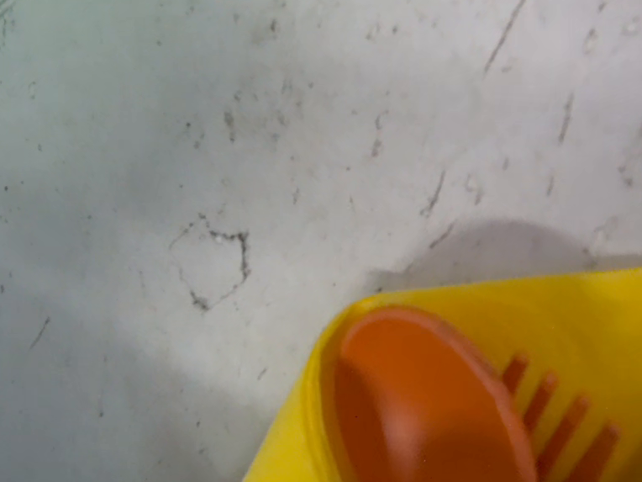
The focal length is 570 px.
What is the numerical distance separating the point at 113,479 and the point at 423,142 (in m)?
0.121

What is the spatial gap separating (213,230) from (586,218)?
83 mm

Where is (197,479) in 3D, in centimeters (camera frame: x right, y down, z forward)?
(-2.9, 5.4, 14.2)

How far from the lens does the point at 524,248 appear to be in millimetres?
94

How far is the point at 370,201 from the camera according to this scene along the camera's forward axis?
111 mm

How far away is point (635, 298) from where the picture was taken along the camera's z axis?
0.083m

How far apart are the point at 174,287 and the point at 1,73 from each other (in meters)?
0.094

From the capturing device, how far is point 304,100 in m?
0.119

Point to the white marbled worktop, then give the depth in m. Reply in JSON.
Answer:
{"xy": [366, 40], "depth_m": 0.110}

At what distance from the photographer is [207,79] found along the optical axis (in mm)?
135

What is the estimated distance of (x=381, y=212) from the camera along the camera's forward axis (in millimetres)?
110

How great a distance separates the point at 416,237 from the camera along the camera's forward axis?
0.105 meters

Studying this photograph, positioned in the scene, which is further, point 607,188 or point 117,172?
point 117,172

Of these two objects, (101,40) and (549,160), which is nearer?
(549,160)

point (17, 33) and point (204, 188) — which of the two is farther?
point (17, 33)

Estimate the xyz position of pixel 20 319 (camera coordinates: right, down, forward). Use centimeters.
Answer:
(-9.0, 2.2, 18.2)

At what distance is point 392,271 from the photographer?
10.9 cm
